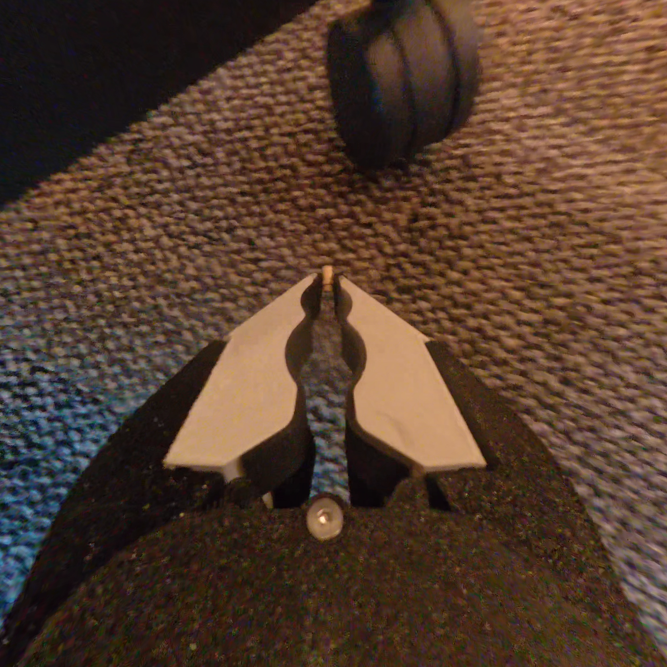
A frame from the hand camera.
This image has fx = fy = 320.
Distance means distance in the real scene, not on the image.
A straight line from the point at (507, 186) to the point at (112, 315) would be 0.217 m long.
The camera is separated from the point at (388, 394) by 0.081 m.
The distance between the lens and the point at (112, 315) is 0.163 m.
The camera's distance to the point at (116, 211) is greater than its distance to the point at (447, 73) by 0.048 m.
